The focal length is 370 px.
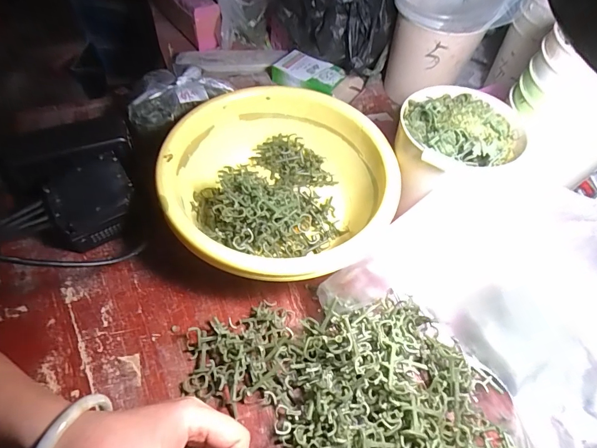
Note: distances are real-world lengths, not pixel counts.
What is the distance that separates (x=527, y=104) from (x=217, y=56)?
44.8 centimetres

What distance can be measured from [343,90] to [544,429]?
45.3 cm

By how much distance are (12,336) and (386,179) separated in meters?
0.379

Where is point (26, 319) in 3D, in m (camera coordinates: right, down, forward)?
(-0.258, 0.091, 0.341)

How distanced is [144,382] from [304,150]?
296 millimetres

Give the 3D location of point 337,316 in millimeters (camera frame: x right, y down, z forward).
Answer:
(33, 79, 317)

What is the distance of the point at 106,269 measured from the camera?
373 millimetres

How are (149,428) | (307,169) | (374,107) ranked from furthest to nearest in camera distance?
(374,107) → (307,169) → (149,428)

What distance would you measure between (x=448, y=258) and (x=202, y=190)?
0.268 metres

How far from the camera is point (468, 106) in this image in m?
0.348

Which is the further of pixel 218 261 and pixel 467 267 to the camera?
pixel 467 267

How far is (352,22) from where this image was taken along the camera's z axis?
0.499 m

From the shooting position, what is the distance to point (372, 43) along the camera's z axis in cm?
52.1

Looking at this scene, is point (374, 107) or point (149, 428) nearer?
point (149, 428)

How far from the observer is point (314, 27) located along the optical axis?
1.746 feet

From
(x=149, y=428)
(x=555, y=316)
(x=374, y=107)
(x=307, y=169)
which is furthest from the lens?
(x=374, y=107)

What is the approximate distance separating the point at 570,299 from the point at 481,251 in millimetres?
79

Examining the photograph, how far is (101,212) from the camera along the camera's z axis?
0.356m

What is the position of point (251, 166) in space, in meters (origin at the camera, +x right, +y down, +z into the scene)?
(-0.057, -0.070, 0.443)

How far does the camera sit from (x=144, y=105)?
16.56 inches

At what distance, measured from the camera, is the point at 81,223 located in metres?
0.352

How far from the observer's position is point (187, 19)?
0.604 m

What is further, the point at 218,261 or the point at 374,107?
the point at 374,107
